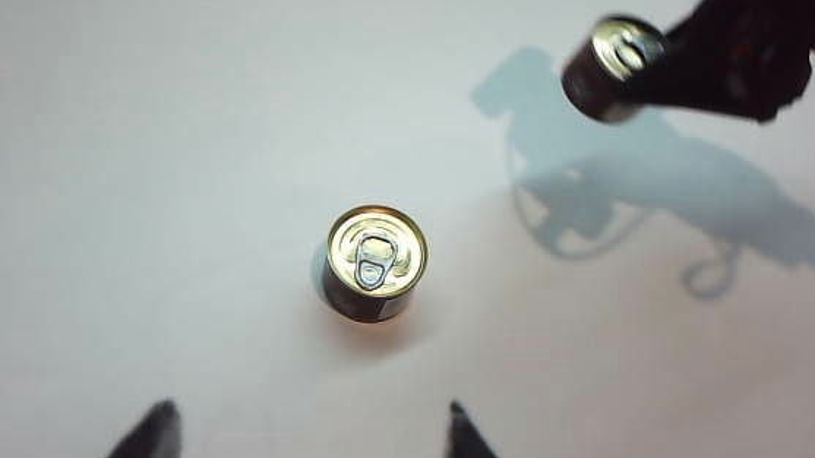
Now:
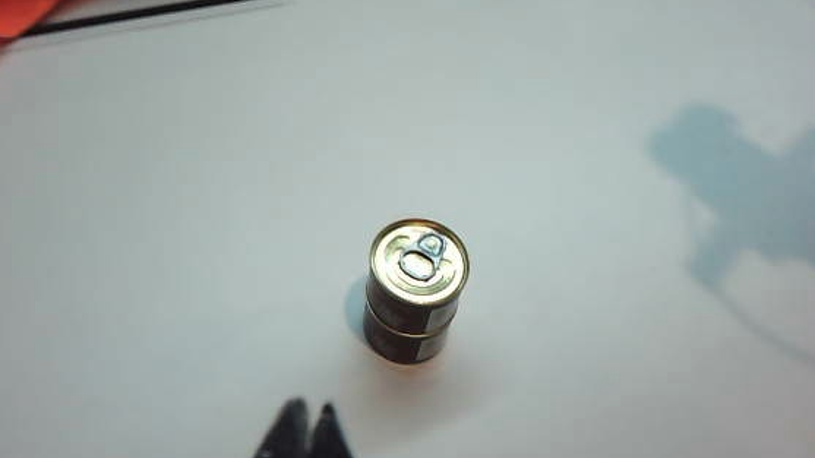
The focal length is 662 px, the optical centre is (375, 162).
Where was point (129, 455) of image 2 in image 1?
[65, 424]
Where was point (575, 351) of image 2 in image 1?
[546, 305]
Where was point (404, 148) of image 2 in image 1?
[368, 86]
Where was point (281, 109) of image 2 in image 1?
[233, 38]
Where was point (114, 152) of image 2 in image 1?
[41, 83]
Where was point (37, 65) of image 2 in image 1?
out of view
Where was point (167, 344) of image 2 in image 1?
[106, 301]
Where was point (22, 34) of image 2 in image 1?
out of view
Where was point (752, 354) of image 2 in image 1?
[723, 307]
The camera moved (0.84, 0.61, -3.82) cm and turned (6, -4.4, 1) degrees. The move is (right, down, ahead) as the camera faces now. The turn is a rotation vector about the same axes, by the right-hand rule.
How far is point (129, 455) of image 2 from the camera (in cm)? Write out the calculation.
In image 1: (65, 424)
Lens distortion: small
Without the rotation = (65, 424) rotated by (-6, 4.4, -1) degrees = (117, 503)
Disparity in y = 503 - 455 = 48 px
Pixels from centre = 503 - 162 = 341 px
Depth = (focal length * move down - pixels from centre * move ahead) / disparity = (662 * 0.61 - 341 * (-3.82)) / 48 = (403.82 - (-1302.62)) / 48 = 1706.44 / 48 = 35.6 cm
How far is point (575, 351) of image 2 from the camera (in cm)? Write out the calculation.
In image 1: (546, 305)
Lens distortion: small
Without the rotation = (546, 305) rotated by (-6, 4.4, -1) degrees = (611, 380)
Disparity in x = 611 - 575 = 36 px
Pixels from centre = 611 - 375 = 236 px
Depth = (focal length * move right - pixels from centre * move ahead) / disparity = (662 * 0.84 - 236 * (-3.82)) / 36 = (556.08 - (-901.52)) / 36 = 1457.6 / 36 = 40.5 cm
